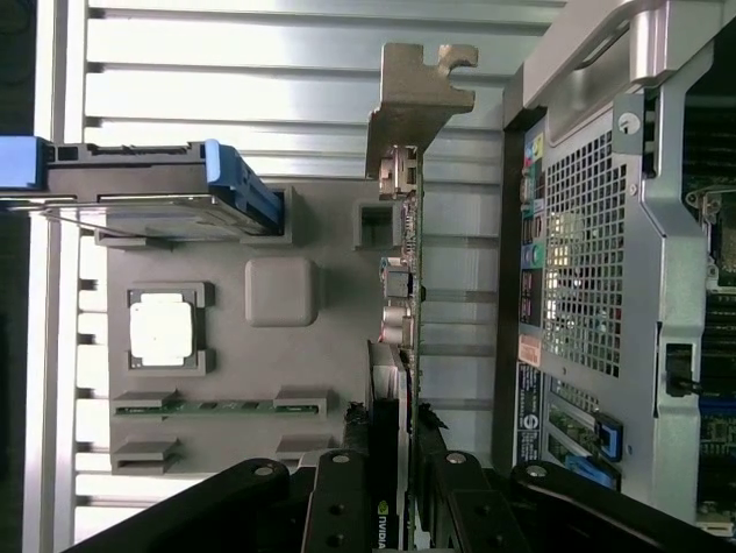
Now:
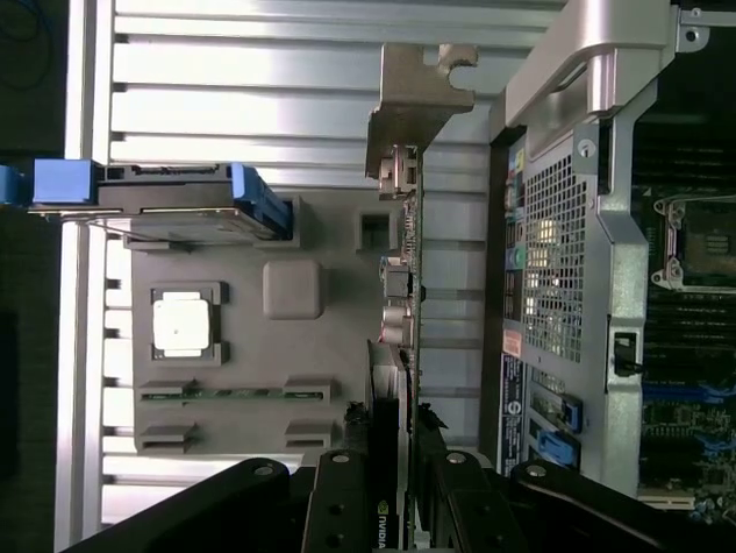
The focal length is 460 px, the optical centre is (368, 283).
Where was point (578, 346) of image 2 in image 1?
[616, 358]
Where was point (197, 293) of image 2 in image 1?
[178, 295]
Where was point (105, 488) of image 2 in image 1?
[78, 510]
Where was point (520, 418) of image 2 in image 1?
[537, 433]
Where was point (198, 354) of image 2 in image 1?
[180, 363]
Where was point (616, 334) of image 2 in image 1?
[668, 346]
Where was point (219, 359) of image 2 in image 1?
[203, 368]
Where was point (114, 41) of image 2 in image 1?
[88, 16]
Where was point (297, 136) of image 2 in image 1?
[291, 122]
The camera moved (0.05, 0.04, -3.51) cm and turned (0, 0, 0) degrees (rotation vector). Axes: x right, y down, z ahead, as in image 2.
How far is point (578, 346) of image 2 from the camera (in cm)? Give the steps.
Match in image 1: (616, 358)
Lens distortion: small
Corrected for the turn = (616, 358) rotated by (0, 0, 0) degrees = (616, 358)
Shift in x = 616 - 578 = 38 px
Pixels from centre = 616 - 368 = 248 px
Depth = (focal length · move right - pixels from centre · move ahead) / shift = (460 · 0.05 - 248 · (-3.51)) / 38 = (23 - (-870.48)) / 38 = 893.48 / 38 = 23.5 cm
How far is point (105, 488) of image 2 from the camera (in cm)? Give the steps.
Match in image 1: (78, 510)
Lens distortion: small
Corrected for the turn = (78, 510) rotated by (0, 0, 0) degrees = (78, 510)
Shift in x = 78 - 105 = -27 px
Pixels from centre = 78 - 368 = -290 px
Depth = (focal length · move right - pixels from centre · move ahead) / shift = (460 · 0.05 - (-290) · (-3.51)) / (-27) = (23 - 1017.9) / (-27) = -994.9 / (-27) = 36.8 cm
